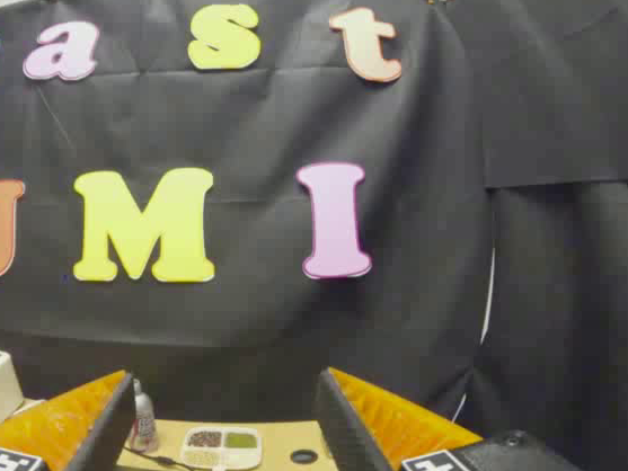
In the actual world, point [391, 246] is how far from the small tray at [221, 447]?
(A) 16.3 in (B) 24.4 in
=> B
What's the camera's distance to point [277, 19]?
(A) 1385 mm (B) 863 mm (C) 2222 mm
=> B
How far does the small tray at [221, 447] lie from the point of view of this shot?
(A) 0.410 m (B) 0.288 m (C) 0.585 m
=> C
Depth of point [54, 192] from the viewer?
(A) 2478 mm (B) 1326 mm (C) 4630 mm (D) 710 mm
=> D
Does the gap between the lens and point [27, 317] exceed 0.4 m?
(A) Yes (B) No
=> A
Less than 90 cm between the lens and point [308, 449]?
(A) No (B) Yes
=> B
